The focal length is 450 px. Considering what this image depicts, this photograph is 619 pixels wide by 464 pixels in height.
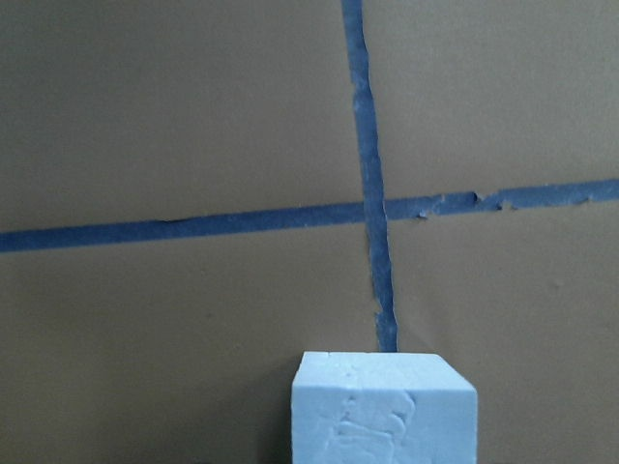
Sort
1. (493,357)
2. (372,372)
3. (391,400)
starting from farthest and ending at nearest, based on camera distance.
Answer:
(493,357) → (372,372) → (391,400)

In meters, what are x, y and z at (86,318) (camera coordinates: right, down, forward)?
(-0.106, 0.042, 0.211)

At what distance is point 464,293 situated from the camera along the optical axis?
209 millimetres

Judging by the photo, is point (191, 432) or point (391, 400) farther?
point (191, 432)

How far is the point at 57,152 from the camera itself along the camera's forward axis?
217mm

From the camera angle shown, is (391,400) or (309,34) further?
(309,34)

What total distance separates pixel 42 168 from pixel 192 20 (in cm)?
10.3

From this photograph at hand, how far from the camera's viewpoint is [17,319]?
0.212 metres

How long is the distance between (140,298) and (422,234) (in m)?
0.136

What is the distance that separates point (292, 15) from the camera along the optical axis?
0.219 m

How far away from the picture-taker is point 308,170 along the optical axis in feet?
0.702

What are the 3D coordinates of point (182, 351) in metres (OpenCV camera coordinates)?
(-0.060, 0.057, 0.210)

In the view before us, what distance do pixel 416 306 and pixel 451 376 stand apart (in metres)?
0.047

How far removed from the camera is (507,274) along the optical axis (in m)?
0.209

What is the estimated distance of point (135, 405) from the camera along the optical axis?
0.684 ft

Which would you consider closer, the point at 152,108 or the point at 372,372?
the point at 372,372

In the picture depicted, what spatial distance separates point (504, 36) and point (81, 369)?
0.257 meters

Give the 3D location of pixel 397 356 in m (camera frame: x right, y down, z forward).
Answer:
(0.039, 0.056, 0.200)

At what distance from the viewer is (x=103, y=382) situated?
0.687 ft

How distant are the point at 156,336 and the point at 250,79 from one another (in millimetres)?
131

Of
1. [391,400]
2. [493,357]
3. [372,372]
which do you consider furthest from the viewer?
[493,357]

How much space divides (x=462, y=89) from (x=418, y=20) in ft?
0.132

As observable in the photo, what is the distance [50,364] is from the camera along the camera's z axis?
21.0 centimetres
